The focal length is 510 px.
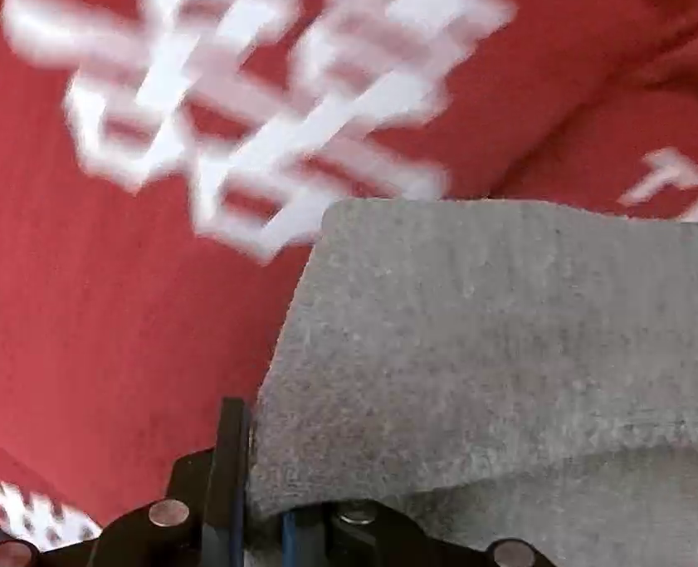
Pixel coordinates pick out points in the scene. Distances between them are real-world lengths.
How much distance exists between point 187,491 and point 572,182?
0.26 meters

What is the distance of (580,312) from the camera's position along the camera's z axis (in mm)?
115

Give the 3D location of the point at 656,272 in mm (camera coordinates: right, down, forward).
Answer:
(81, -3, 116)

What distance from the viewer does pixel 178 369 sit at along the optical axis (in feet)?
1.03

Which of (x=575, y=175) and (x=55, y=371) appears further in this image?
(x=55, y=371)

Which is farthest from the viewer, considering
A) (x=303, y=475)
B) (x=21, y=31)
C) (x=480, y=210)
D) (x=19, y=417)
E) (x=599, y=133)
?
(x=19, y=417)

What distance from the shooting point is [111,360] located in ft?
1.02

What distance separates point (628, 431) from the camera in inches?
3.92

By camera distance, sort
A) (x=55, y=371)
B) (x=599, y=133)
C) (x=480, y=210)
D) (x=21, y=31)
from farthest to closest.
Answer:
(x=55, y=371), (x=599, y=133), (x=21, y=31), (x=480, y=210)

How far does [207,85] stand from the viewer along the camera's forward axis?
7.64 inches

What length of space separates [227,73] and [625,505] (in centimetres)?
20.2

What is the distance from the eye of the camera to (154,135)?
206 mm

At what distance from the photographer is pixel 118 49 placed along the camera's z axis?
7.10 inches

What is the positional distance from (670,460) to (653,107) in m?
0.20

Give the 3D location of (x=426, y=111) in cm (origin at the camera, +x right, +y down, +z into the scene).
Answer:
(3.5, -7.2, 20.8)

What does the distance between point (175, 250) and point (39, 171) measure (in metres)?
0.08

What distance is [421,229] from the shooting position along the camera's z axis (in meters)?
0.14

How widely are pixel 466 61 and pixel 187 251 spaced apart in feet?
0.53

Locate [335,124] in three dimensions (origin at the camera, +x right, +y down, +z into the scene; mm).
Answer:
(-4, -66, 208)

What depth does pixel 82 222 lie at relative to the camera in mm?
235

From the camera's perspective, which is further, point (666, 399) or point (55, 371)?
point (55, 371)

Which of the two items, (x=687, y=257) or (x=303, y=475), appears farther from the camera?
(x=687, y=257)
